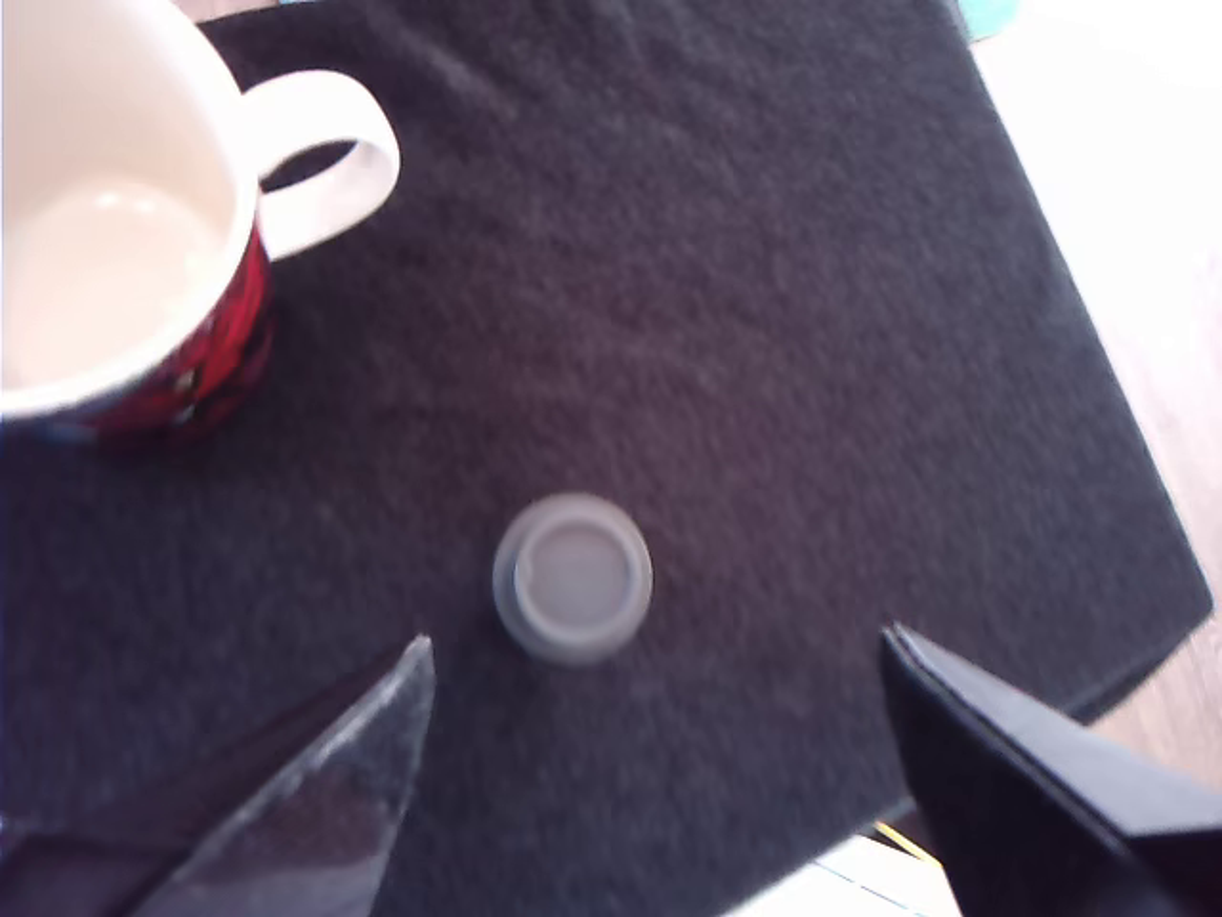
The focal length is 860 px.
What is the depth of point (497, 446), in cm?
23.3
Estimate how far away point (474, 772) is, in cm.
21.9
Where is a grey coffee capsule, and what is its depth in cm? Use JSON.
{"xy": [573, 575], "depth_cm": 19.3}
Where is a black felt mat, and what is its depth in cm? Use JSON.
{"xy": [764, 289], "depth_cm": 26.3}
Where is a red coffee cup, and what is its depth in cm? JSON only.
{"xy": [136, 249], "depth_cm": 21.0}
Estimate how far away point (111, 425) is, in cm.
18.7
